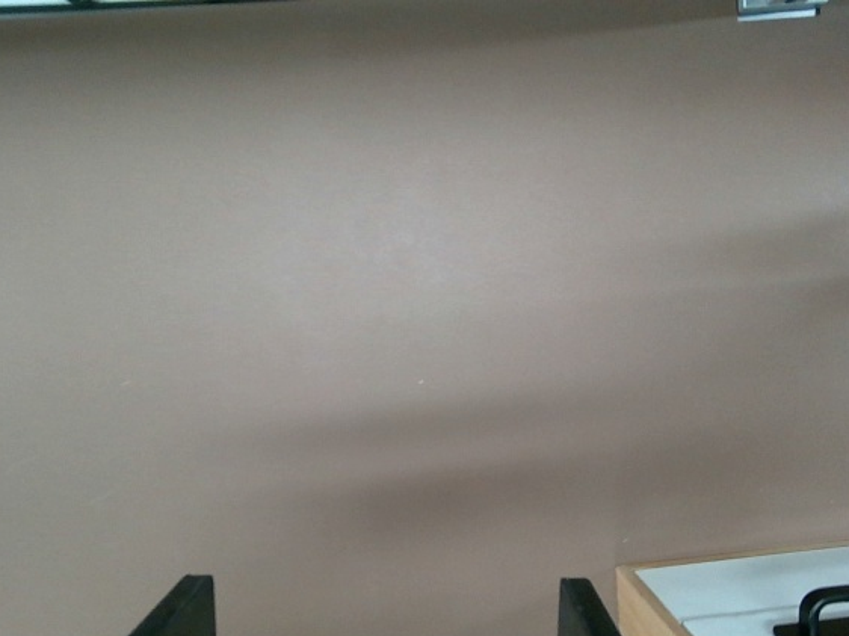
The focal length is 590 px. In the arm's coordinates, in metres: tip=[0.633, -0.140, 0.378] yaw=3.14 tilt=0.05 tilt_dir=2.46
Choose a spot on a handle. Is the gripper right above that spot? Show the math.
Handle: pixel (822, 597)
Where the gripper would land: (398, 385)
Gap right in the image ≈ 0.310 m
Gap up in the image ≈ -0.144 m
Image right, in the arm's axes = (cos(yaw), sin(yaw)) = (cos(3.14), sin(3.14)) = (-1.000, 0.002)
Image up, in the arm's axes = (-sin(yaw), cos(yaw)) = (-0.002, -1.000)
Move = gap right × image right + gap up × image up = 0.310 × (-1.000, 0.002) + (-0.144) × (-0.002, -1.000) = (-0.310, 0.145) m
Goal = tip + move = (0.633, -0.140) + (-0.310, 0.145) = (0.323, 0.005) m
Distance to move = √((-0.310)² + 0.145²) = 0.342 m
Lined up (within 0.02 m)? 0.342 ≥ 0.02, so no
